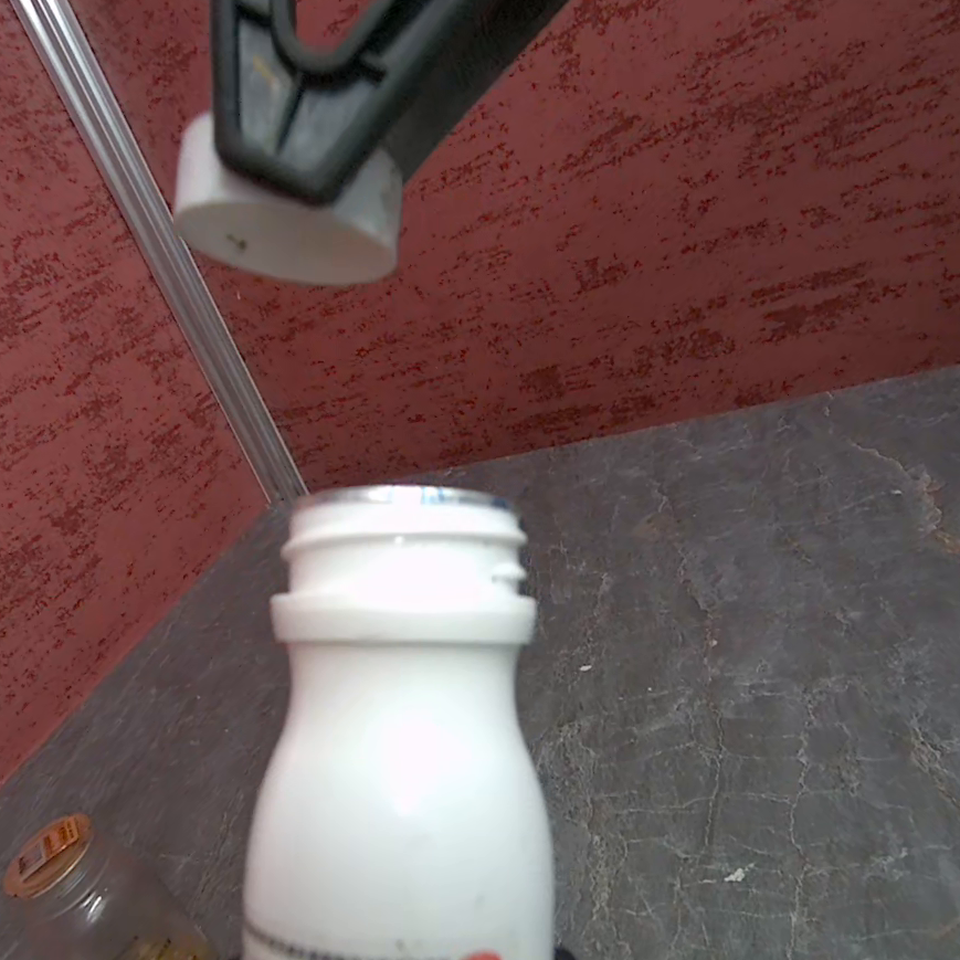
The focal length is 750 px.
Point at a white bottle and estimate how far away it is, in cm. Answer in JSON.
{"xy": [399, 840], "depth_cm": 7.0}
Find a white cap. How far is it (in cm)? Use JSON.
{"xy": [252, 228], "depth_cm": 10.2}
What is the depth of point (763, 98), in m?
0.508
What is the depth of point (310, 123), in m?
0.091
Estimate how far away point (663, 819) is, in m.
0.309
